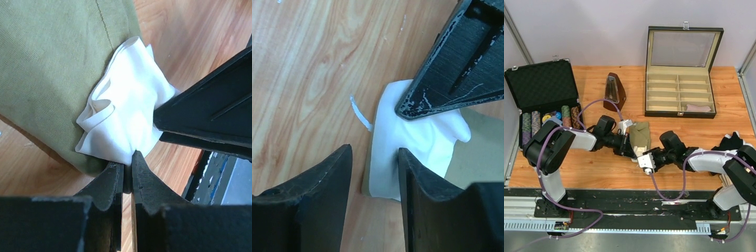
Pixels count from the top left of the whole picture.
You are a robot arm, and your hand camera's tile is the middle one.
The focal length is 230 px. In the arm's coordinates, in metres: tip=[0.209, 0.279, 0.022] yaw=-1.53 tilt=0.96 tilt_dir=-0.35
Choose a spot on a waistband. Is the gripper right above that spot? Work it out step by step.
Waistband: at (420, 142)
Spot straight below the gripper: (372, 151)
Gap right in the image ≈ 0.032 m
Gap up in the image ≈ 0.006 m
Image right, in the arm's axes = (cos(yaw), sin(yaw)) = (cos(-1.53), sin(-1.53)) = (0.041, -0.999)
Image up, in the arm's axes = (-sin(yaw), cos(yaw)) = (0.999, 0.041)
Move = gap right × image right + gap up × image up = 0.032 × (0.041, -0.999) + 0.006 × (0.999, 0.041) = (0.007, -0.032) m
New position = tip + move = (0.209, 0.279) + (0.007, -0.032) = (0.216, 0.247) m
Length of the move = √(0.007² + (-0.032)²) = 0.033 m
Lined up (within 0.02 m)? 0.033 ≥ 0.02, so no
